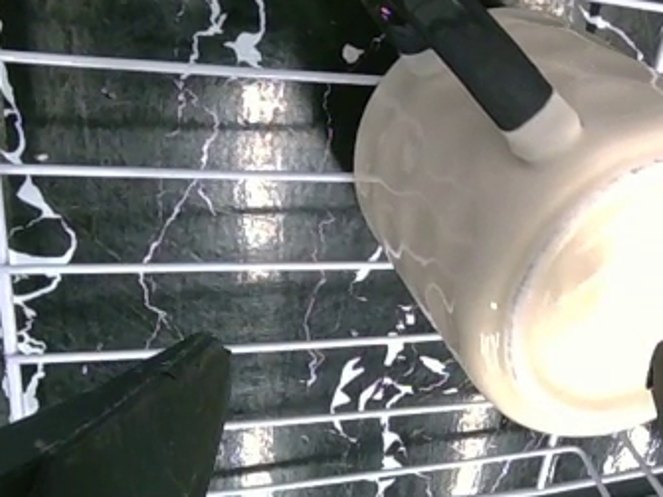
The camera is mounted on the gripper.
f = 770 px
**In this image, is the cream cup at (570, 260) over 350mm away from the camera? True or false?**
false

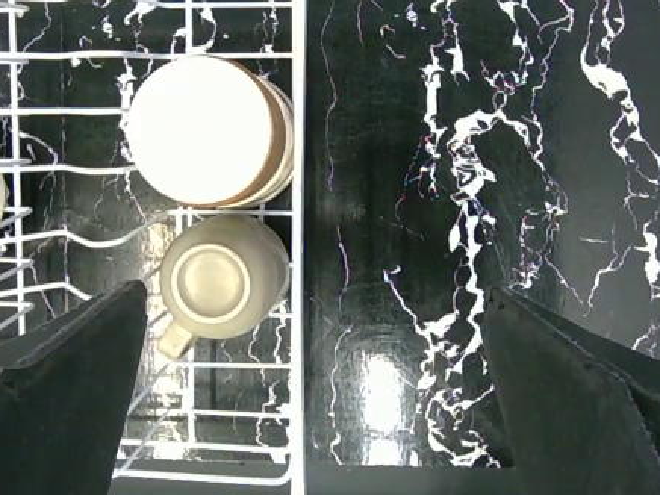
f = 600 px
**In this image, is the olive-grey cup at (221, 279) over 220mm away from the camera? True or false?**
true

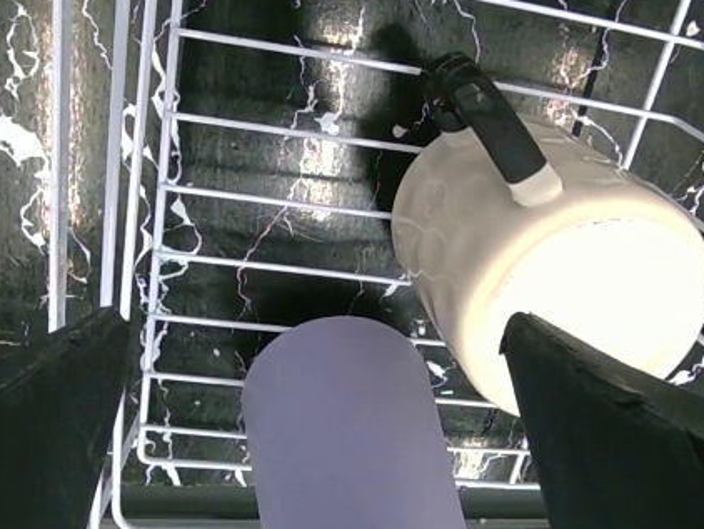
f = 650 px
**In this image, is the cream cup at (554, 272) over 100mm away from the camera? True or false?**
true

